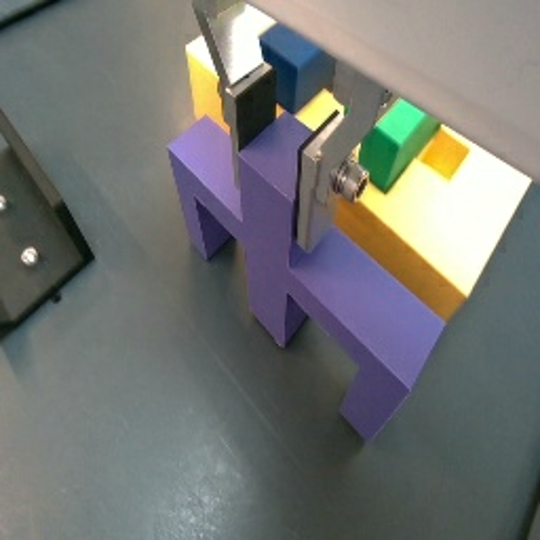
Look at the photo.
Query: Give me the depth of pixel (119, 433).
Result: 0.189 metres
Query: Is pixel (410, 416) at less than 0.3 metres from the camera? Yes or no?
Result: yes
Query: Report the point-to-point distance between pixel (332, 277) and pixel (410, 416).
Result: 0.094 metres
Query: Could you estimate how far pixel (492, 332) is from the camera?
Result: 0.219 metres
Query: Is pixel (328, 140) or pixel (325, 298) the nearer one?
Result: pixel (328, 140)
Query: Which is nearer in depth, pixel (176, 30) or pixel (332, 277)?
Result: pixel (332, 277)
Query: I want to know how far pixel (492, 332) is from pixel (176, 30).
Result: 0.363 metres
